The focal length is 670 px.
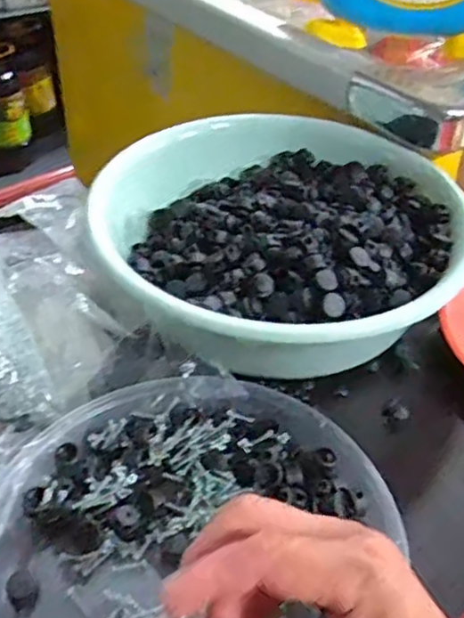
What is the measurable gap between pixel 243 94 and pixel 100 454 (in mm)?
546

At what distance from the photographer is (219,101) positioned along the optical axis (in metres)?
0.910

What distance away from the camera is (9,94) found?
1.848 meters

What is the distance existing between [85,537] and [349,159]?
40.7 centimetres

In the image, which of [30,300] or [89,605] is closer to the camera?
[89,605]

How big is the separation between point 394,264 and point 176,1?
528 mm

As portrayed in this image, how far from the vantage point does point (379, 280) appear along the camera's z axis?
18.62 inches

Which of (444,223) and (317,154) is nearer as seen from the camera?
(444,223)

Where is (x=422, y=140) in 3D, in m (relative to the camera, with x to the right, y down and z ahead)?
(0.175, -0.154, 0.597)

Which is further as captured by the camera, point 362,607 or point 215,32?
point 215,32

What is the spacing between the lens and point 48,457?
432mm

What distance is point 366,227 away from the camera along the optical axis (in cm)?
49.8

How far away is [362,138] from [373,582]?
46.3 cm

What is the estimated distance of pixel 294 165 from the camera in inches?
24.75

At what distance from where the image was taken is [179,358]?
1.634 ft

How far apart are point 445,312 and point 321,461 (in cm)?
16.9

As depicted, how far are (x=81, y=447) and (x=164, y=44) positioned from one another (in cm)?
67.1

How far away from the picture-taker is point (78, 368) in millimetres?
501

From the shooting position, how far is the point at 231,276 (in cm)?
48.8

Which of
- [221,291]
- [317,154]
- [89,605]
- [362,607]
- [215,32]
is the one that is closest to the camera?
[362,607]

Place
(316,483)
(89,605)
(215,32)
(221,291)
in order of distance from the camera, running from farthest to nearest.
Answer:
(215,32) > (221,291) > (316,483) > (89,605)

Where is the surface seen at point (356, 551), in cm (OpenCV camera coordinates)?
(4.6, 8.8, 25.6)

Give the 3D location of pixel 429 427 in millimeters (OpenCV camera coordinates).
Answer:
(151, 90, 518)
